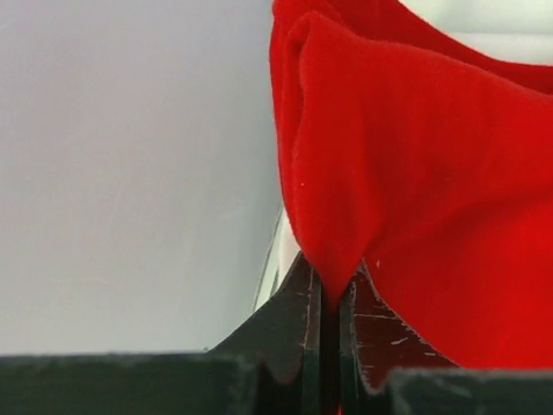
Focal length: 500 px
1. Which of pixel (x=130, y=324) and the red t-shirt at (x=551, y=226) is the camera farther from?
Pixel (x=130, y=324).
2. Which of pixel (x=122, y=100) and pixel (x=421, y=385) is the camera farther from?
Pixel (x=122, y=100).
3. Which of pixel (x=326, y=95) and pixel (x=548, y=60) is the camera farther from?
Pixel (x=548, y=60).
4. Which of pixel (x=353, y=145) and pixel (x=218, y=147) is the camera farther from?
Pixel (x=218, y=147).
